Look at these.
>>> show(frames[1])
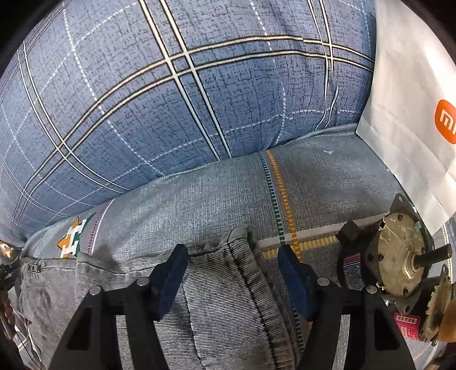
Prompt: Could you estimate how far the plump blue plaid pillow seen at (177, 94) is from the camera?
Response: Close to 0.130 metres.

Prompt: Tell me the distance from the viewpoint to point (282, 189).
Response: About 0.161 metres.

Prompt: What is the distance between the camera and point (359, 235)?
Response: Point (359, 235) sits about 0.094 metres away.

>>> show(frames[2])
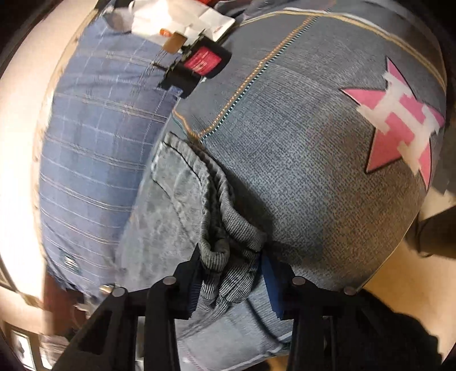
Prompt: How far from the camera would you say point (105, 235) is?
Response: Depth: 0.539 metres.

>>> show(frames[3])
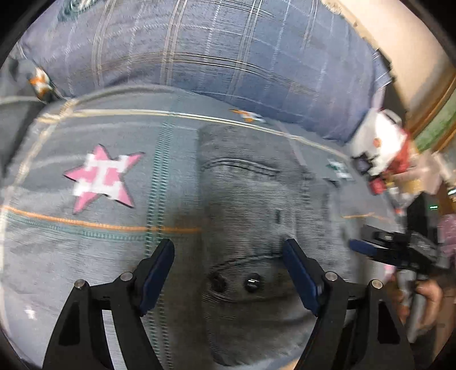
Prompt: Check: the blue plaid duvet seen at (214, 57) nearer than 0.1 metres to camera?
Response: No.

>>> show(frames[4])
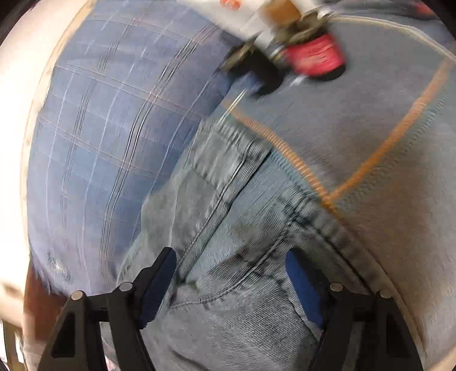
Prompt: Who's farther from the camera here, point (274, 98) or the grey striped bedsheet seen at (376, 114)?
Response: Point (274, 98) sits farther back.

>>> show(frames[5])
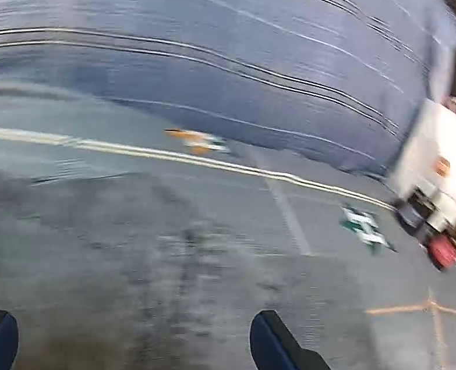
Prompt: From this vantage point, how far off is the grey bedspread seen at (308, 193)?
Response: Roughly 0.503 metres from the viewpoint.

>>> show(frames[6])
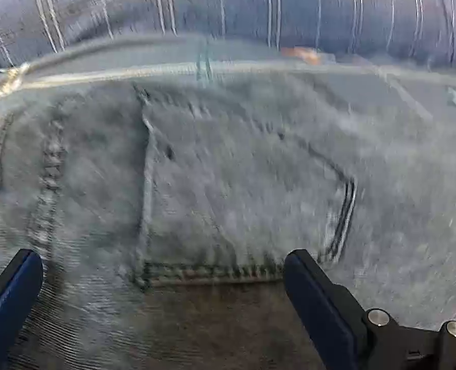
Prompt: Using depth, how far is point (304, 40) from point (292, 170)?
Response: They're about 0.348 metres apart.

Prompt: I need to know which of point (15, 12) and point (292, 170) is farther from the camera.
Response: point (15, 12)

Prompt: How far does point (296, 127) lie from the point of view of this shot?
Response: Its depth is about 0.238 metres.

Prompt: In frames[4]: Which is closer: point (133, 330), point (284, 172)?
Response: The closer one is point (133, 330).

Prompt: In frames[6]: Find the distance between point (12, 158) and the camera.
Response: Estimated at 0.160 metres.

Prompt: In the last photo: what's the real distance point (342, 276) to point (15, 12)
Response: Just about 0.475 metres.

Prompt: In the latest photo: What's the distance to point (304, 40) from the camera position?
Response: Looks like 0.457 metres.

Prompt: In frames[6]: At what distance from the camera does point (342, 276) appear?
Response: It's about 0.165 metres away.

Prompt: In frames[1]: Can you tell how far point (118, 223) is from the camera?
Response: Point (118, 223) sits about 0.178 metres away.

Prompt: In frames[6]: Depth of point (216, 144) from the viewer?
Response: 0.191 metres or so.

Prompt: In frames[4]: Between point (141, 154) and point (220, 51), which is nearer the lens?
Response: That's point (220, 51).

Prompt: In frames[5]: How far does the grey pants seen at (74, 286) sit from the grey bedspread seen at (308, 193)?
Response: The distance is about 0.368 metres.

